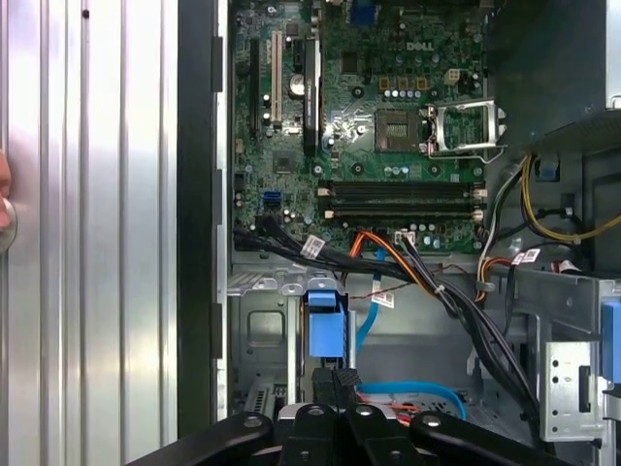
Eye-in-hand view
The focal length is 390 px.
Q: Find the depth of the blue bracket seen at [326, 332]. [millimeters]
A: 233 millimeters
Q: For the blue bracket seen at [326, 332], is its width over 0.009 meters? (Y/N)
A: Y
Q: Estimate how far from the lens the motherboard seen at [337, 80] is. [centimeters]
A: 37.5 centimeters
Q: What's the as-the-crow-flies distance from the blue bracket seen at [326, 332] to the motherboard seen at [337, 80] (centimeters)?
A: 25.6 centimeters
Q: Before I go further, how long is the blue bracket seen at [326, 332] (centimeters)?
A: 4.0 centimeters
